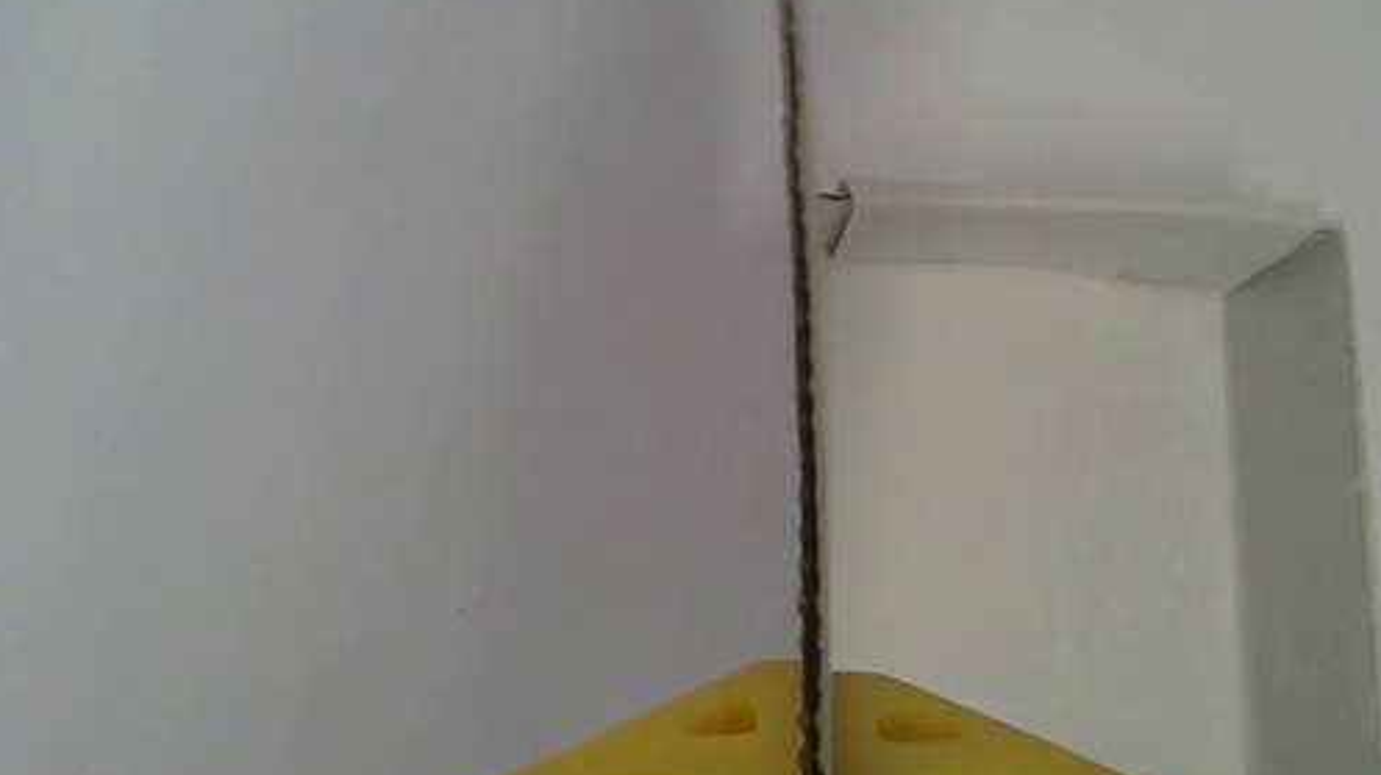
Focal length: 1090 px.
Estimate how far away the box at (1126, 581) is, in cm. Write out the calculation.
True size ≈ 12.3 cm
Edges: (825, 590), (1367, 575)
Size in pixels = sqrt((1367 - 825)^2 + (590 - 575)^2) = 542 px
Distance from the camera = focal length * true size / size in pixels = 1090 * 12.3 / 542 = 24.7 cm
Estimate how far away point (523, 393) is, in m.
0.31
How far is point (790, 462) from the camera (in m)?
0.29
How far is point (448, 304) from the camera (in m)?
0.32
